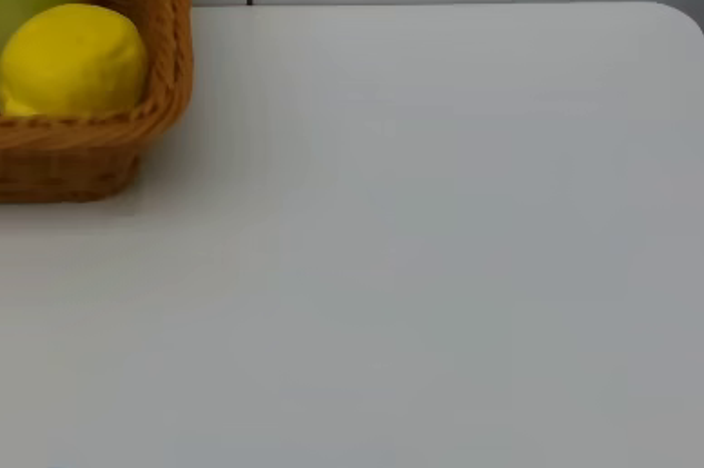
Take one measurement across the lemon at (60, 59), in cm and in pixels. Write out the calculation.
Physical span ≈ 6.7 cm
Edge pixels: (0, 59), (146, 59)
Span in pixels = 146 − 0 = 146 px
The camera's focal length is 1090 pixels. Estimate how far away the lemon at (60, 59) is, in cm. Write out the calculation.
Distance from the camera = focal length × physical span ÷ span in pixels = 1090 × 6.7 ÷ 146 = 50.0 cm
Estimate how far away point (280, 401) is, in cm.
46.3
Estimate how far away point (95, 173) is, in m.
0.520
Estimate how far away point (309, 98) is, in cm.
61.1
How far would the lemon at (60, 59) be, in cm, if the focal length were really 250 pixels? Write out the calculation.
Distance from the camera = focal length × physical span ÷ span in pixels = 250 × 6.7 ÷ 146 = 11.5 cm
